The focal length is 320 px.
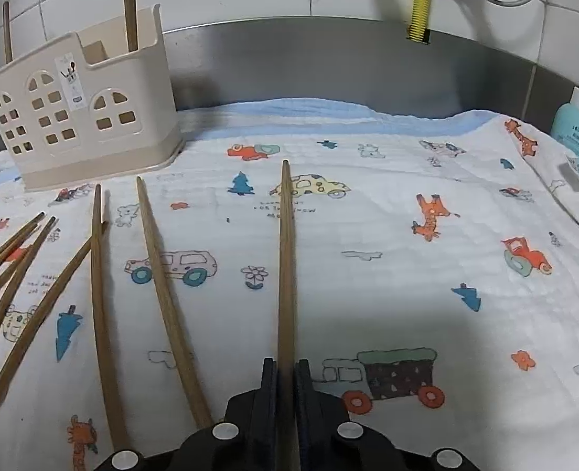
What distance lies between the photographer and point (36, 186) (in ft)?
0.871

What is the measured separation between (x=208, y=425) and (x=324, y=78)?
35.3 centimetres

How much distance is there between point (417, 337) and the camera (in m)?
0.132

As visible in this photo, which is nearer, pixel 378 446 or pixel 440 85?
pixel 378 446

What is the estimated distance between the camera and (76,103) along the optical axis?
8.28 inches

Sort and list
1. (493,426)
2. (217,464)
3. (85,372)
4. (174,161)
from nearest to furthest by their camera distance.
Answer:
(217,464) → (493,426) → (85,372) → (174,161)

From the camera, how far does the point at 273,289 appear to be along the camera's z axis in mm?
157

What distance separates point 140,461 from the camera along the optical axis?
5.6 centimetres

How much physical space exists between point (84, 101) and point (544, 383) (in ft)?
1.174

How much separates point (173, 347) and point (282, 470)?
0.230ft

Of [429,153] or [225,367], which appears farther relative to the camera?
[429,153]

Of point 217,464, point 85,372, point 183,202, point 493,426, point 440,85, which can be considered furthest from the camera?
point 440,85

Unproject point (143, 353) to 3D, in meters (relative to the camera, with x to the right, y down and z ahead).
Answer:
(-0.067, 0.052, 0.130)

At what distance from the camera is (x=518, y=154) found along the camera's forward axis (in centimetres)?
27.0

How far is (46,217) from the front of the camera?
22.2 cm

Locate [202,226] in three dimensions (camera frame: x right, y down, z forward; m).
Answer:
(-0.054, -0.007, 0.195)

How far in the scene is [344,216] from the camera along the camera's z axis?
0.198 meters

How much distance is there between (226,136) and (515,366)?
0.975ft

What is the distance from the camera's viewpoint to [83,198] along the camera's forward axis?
9.23 inches

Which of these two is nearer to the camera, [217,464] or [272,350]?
[217,464]

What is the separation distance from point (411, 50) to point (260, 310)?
34.3 centimetres

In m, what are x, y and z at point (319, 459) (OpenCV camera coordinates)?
(0.008, 0.054, 0.065)

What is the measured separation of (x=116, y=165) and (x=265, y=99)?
0.602 ft
